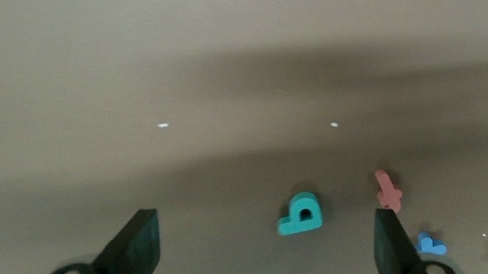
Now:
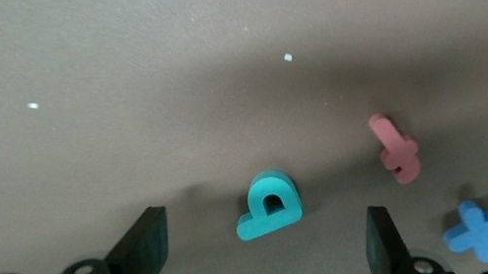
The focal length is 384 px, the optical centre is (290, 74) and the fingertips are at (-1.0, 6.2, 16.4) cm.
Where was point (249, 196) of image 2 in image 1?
[290, 207]
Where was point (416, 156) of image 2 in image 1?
[400, 200]
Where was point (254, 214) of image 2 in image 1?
[291, 219]
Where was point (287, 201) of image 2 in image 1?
[314, 214]
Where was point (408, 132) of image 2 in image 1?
[398, 184]
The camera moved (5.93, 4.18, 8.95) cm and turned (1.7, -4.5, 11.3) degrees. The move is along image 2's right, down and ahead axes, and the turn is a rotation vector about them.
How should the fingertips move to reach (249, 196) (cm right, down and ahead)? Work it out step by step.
Same point in image 1: (290, 207)
Lens distortion: small
With the camera's turn undone = (290, 207) rotated by (-1.7, 4.5, -11.3) degrees = (348, 215)
Parallax in x = 348 − 249 = 99 px
Pixels from centre = 348 − 290 = 58 px
Depth = (focal length × move right − pixels from centre × move ahead) / parallax = (384 × 5.93 − 58 × 8.95) / 99 = (2277.12 − 519.1) / 99 = 1758.02 / 99 = 17.8 cm
Right of the camera = (x − centre x) × depth / focal length = (249 − 290) × 17.8 / 384 = -1.9 cm
Down from the camera = (y − centre y) × depth / focal length = (196 − 74) × 17.8 / 384 = 5.7 cm
Offset = (right, down, depth) − fingertips = (-1.9, 5.7, 17.8) − (-1.0, 6.2, 16.4) = (-0.9, -0.5, 1.4) cm
Is that point where the fingertips would close? maybe
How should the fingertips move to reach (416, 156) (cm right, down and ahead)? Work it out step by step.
Same point in image 1: (400, 200)
Lens distortion: small
With the camera's turn undone = (400, 200) rotated by (-1.7, 4.5, -11.3) degrees = (459, 188)
Parallax in x = 459 − 416 = 43 px
Pixels from centre = 459 − 290 = 169 px
Depth = (focal length × move right − pixels from centre × move ahead) / parallax = (384 × 5.93 − 169 × 8.95) / 43 = (2277.12 − 1512.55) / 43 = 764.57 / 43 = 17.8 cm
Right of the camera = (x − centre x) × depth / focal length = (416 − 290) × 17.8 / 384 = 5.8 cm
Down from the camera = (y − centre y) × depth / focal length = (156 − 74) × 17.8 / 384 = 3.8 cm
Offset = (right, down, depth) − fingertips = (5.8, 3.8, 17.8) − (-1.0, 6.2, 16.4) = (6.8, -2.4, 1.4) cm
Is that point where the fingertips would close? no
